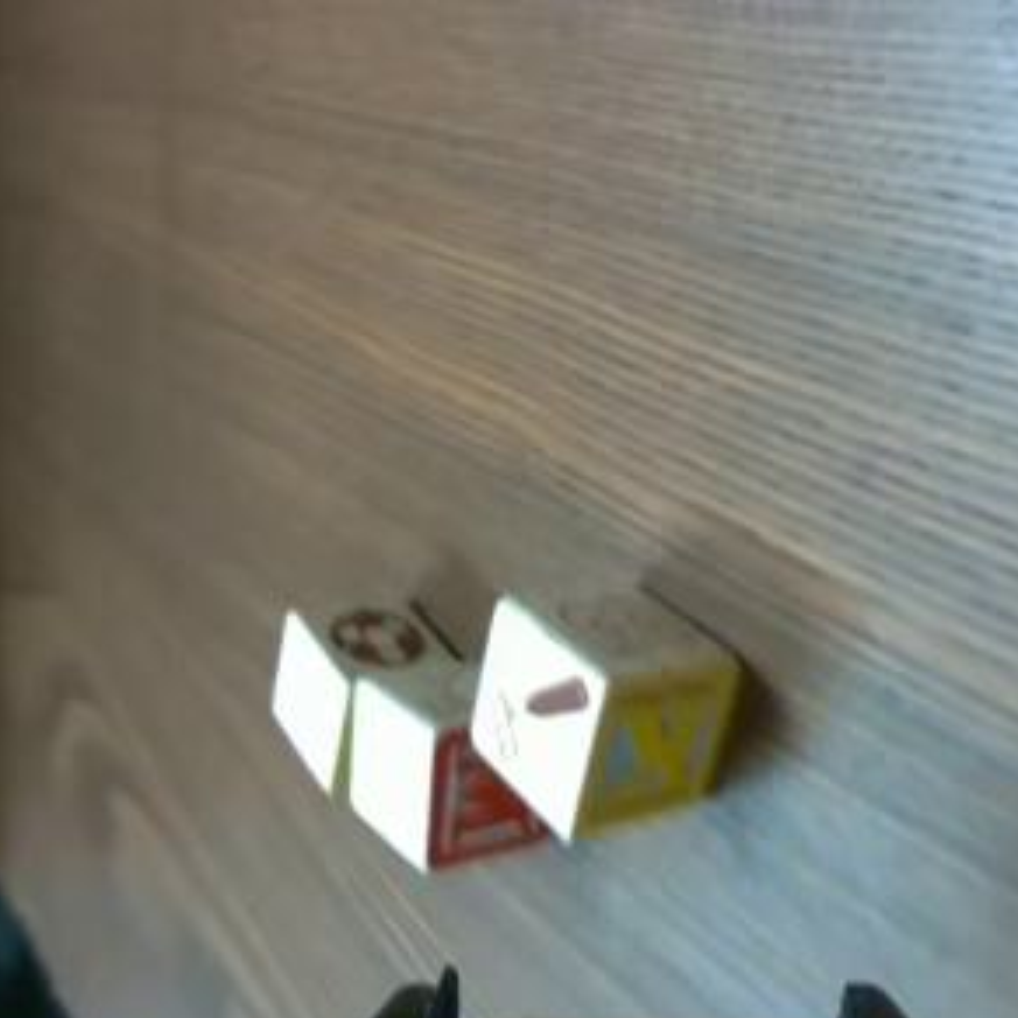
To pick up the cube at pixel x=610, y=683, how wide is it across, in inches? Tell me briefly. Probably around 1.7in.
